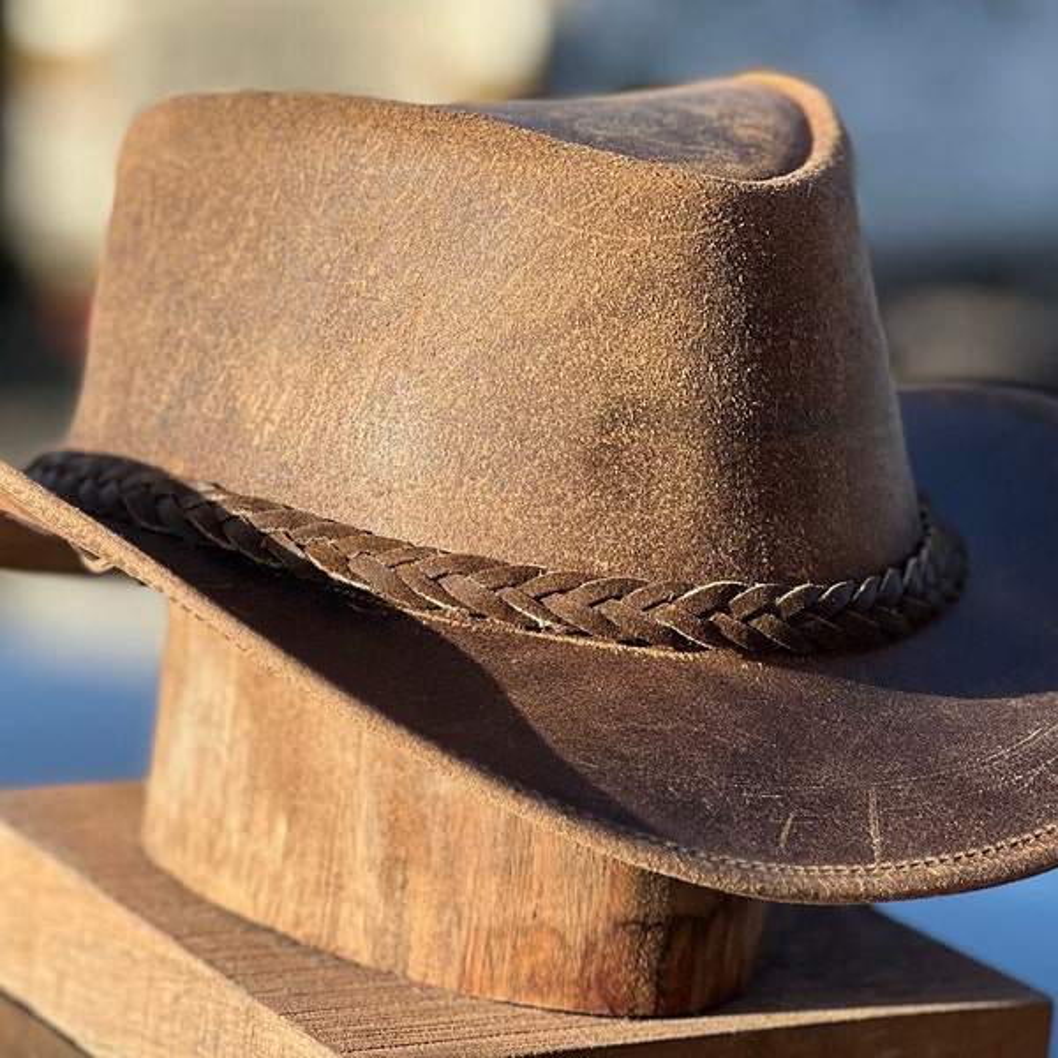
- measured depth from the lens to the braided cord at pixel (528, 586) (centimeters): 64.2
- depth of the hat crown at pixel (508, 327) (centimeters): 65.1
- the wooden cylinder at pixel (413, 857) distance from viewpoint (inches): 26.6
